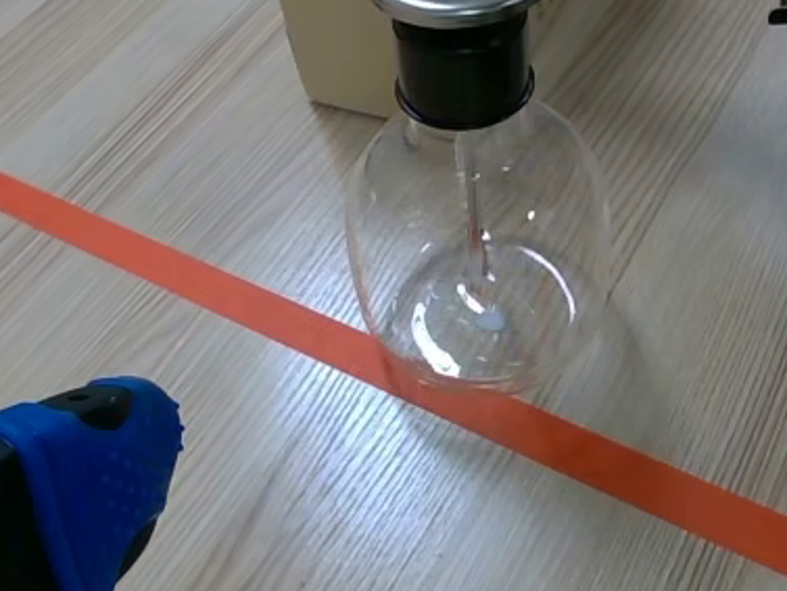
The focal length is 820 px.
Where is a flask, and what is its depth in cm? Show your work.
Location: (479, 228)
Endpoints: (366, 150), (587, 150)
Span in the image = 587 - 366 = 221 px
Actual span ≈ 7.3 cm
Distance from the camera = focal length × actual span / span in the image = 820 × 7.3 / 221 = 27.1 cm
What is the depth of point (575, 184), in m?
0.262
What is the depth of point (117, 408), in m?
0.097
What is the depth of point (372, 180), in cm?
27.4
